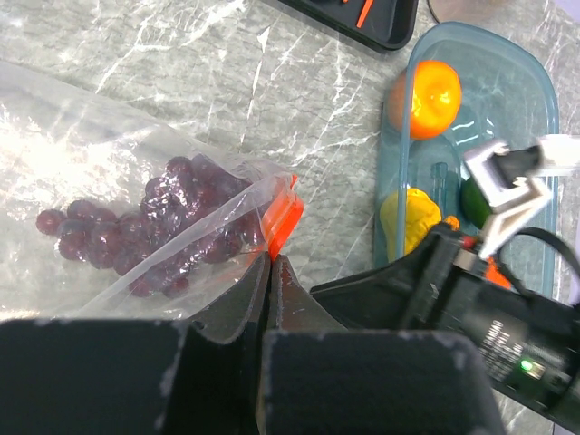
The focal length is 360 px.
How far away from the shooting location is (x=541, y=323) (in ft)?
0.60

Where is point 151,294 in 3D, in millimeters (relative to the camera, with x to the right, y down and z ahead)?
(-107, 58, 277)

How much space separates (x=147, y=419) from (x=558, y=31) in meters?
0.79

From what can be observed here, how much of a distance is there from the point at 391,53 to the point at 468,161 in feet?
0.93

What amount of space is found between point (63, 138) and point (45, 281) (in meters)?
0.11

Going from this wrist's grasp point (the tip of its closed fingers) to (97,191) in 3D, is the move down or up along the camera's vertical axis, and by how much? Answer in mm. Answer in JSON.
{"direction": "up", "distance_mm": 41}

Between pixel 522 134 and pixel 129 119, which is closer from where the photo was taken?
pixel 129 119

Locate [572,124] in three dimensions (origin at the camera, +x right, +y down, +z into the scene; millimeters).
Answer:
(480, -161, 594)

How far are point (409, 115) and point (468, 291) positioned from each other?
206 millimetres

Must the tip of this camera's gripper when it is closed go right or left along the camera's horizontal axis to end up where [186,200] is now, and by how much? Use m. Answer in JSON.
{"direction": "left", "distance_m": 0.075}

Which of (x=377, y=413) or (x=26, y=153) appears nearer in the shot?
(x=377, y=413)

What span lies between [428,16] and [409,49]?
0.197 ft

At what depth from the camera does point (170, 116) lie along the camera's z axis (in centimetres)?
31.5

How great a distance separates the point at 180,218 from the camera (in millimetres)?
279

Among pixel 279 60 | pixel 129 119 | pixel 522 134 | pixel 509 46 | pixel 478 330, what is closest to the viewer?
pixel 478 330

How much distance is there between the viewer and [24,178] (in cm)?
26.9

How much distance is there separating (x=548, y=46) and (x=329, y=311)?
0.62 m

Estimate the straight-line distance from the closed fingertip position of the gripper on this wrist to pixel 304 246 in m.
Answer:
0.22

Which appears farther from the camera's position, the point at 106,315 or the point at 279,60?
the point at 279,60

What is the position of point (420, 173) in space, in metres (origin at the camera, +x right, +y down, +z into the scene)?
(0.165, -0.058, 0.441)

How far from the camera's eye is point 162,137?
0.31 metres

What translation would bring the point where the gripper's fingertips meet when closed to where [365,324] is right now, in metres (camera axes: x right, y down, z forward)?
(0.052, 0.045, 0.062)

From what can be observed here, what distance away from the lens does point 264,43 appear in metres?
0.35

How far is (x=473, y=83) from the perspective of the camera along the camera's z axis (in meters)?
0.49

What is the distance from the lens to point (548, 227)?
440mm

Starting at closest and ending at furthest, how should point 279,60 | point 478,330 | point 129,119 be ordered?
point 478,330
point 129,119
point 279,60

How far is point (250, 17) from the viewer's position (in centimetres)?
34.9
